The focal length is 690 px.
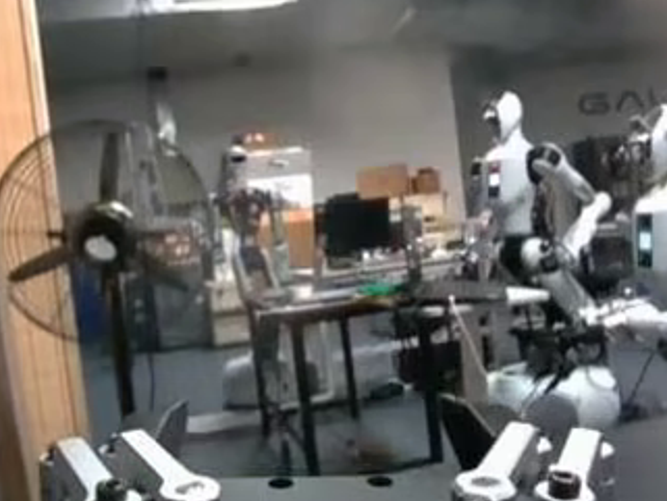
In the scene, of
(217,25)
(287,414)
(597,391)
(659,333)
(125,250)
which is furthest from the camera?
(217,25)

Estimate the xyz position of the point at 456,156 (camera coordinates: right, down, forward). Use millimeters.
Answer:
(1448, -1113, 8253)

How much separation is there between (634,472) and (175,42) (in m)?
7.636

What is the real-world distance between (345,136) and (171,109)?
208.5cm

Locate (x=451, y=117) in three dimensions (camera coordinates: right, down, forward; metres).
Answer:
(1.397, -1.580, 8.236)

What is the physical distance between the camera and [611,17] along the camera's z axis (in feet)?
25.390

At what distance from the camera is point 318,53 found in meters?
8.098

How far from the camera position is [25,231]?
163.6cm

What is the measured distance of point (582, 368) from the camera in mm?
3140

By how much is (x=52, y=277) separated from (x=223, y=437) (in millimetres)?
2131

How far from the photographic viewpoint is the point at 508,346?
4.302m

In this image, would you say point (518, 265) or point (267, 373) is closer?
point (518, 265)

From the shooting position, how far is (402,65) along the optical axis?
8169 mm

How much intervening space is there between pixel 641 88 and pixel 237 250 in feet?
18.322

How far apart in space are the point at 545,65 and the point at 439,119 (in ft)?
4.297

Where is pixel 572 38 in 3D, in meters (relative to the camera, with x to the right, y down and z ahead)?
(2.670, -2.375, 7.824)

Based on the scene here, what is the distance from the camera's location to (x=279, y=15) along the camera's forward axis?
24.205 ft

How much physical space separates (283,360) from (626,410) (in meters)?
1.930

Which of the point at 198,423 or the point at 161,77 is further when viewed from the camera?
the point at 161,77

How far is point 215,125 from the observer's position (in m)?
8.010

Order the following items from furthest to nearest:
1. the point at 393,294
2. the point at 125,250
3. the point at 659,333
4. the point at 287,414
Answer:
1. the point at 287,414
2. the point at 393,294
3. the point at 659,333
4. the point at 125,250

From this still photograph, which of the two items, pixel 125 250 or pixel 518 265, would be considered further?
pixel 518 265

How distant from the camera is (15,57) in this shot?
186.3cm
